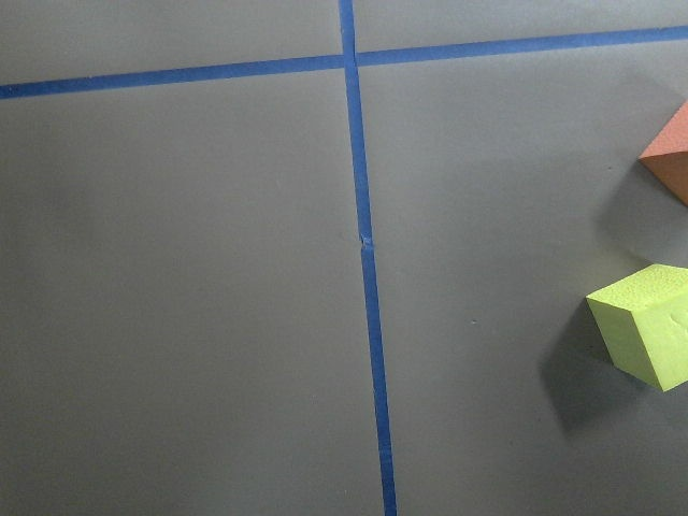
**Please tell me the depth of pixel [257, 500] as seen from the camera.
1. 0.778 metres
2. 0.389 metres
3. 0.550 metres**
2

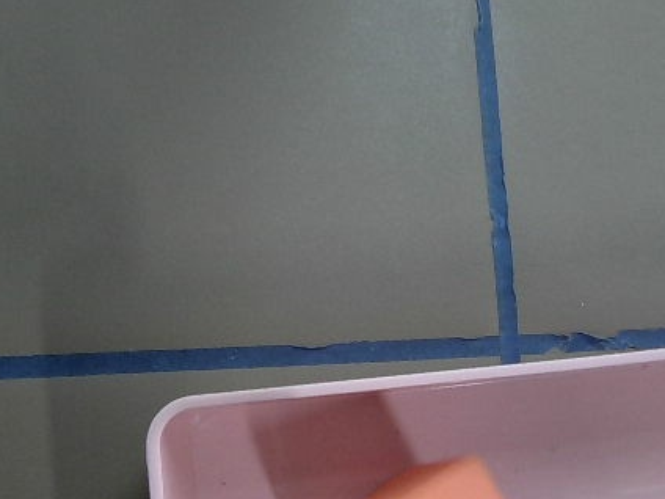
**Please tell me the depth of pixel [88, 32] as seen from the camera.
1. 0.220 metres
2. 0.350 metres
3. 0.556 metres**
2

